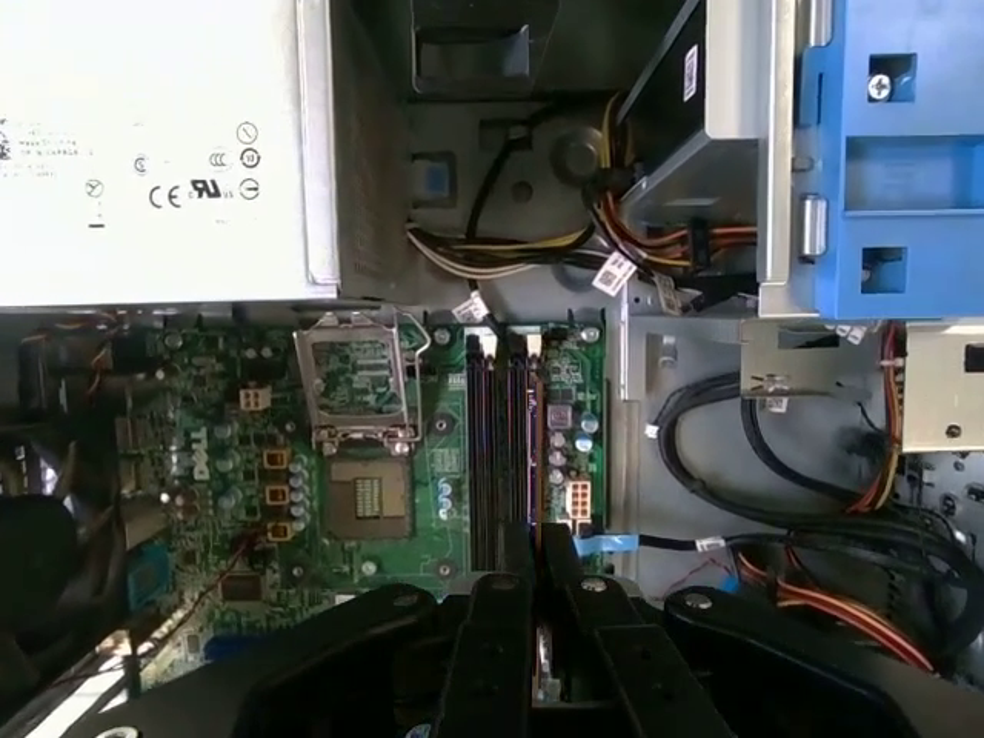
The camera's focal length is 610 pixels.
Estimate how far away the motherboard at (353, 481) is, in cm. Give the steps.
True size ≈ 22.2 cm
Opposite edges: (166, 504), (602, 451)
Size in the image = sqrt((602 - 166)^2 + (504 - 451)^2) = 439 px
Depth = focal length * true size / size in the image = 610 * 22.2 / 439 = 30.8 cm
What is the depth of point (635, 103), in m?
0.224
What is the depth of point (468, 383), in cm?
29.4
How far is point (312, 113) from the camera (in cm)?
14.9
